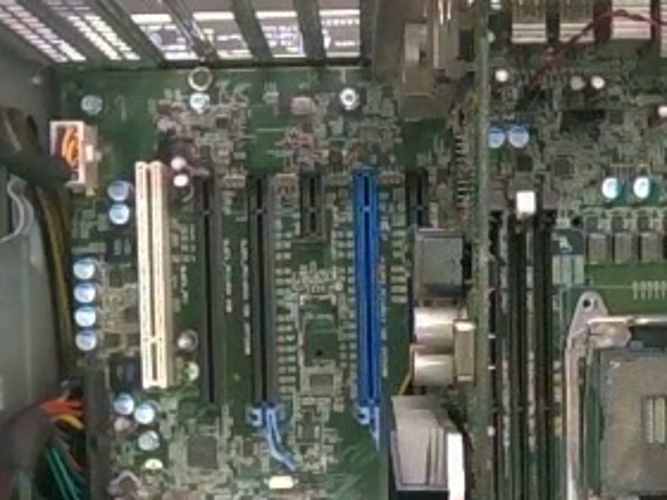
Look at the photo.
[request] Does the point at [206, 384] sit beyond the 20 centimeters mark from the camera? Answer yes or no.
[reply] Yes
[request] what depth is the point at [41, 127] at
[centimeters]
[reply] 36.8 centimeters
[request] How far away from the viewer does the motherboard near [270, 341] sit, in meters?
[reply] 0.369 meters
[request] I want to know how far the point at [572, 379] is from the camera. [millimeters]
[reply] 364 millimeters
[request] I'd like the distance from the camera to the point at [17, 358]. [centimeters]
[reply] 33.5 centimeters
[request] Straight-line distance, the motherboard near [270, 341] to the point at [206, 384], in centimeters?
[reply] 3.0 centimeters
